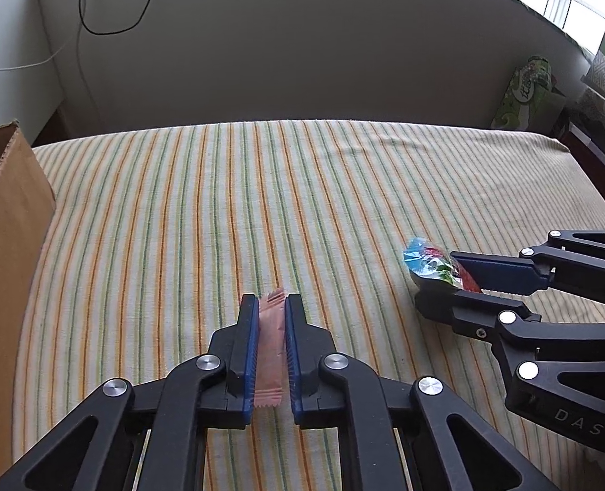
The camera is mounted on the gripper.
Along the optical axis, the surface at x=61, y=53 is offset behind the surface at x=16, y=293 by 25.9 cm.
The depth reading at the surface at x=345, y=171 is 19.7 cm.
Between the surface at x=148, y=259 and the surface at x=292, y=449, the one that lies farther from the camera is the surface at x=148, y=259.
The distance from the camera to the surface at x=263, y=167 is 18.9 cm.
